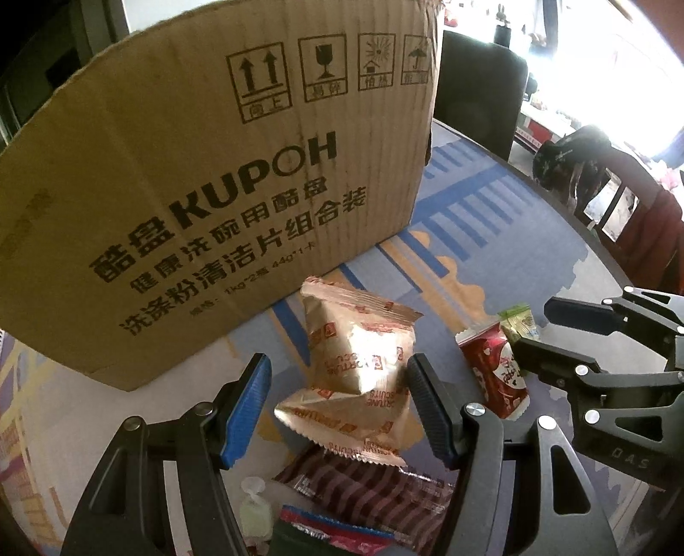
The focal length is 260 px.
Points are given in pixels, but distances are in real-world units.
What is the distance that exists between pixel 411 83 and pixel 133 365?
0.633 ft

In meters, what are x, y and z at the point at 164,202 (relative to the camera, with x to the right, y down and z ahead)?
(-0.055, -0.028, 0.066)

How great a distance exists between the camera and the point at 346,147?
93 millimetres

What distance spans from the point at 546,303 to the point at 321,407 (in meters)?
0.156

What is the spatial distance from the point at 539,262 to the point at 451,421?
0.170 m

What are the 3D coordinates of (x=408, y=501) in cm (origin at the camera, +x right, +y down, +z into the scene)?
(3.3, 10.1, 9.3)

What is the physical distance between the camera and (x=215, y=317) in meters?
0.127

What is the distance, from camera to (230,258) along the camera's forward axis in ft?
0.340

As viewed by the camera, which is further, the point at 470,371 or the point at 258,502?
the point at 470,371

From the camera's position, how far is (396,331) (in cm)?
12.2

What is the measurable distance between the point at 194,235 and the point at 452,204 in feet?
0.624

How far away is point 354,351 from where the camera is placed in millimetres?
104

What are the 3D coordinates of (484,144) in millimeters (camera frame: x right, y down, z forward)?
(337, -340, 475)

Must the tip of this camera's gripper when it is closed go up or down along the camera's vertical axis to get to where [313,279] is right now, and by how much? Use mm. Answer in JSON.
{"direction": "up", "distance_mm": 40}

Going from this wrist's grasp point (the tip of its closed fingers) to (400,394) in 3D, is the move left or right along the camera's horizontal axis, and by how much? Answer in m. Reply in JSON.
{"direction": "right", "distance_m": 0.026}

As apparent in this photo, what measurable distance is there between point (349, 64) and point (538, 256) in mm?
194

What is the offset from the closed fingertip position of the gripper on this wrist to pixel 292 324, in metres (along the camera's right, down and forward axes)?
(-0.027, -0.015, 0.020)

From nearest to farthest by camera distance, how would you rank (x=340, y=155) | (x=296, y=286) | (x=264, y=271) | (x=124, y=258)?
(x=124, y=258)
(x=340, y=155)
(x=264, y=271)
(x=296, y=286)

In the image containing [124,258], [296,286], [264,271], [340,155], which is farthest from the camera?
[296,286]

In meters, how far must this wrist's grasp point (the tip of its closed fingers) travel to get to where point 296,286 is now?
0.050

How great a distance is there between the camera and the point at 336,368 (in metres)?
0.101

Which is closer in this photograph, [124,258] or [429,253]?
[124,258]

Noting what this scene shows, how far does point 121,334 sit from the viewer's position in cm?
9.0

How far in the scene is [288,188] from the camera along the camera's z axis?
9.4 centimetres

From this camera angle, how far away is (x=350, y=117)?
0.268 feet

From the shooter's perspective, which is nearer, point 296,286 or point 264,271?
point 264,271

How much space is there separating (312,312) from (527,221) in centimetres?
20.4
